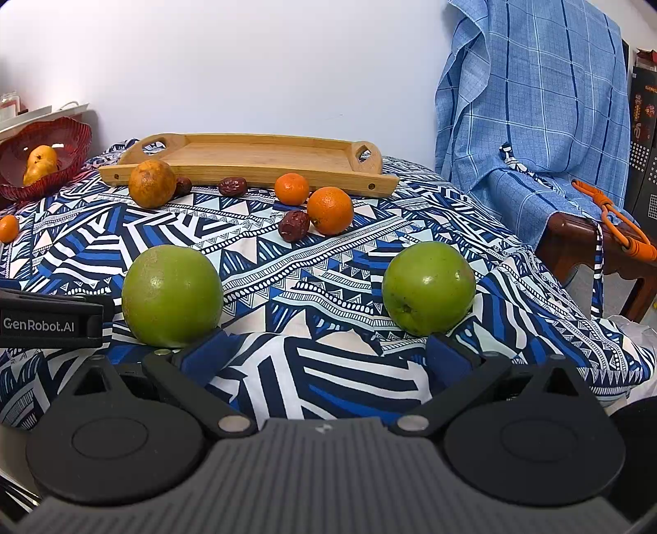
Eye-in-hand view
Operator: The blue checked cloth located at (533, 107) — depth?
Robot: 54.3 cm
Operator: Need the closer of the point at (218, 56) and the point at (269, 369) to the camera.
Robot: The point at (269, 369)
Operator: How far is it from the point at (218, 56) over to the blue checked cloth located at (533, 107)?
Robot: 76.7 cm
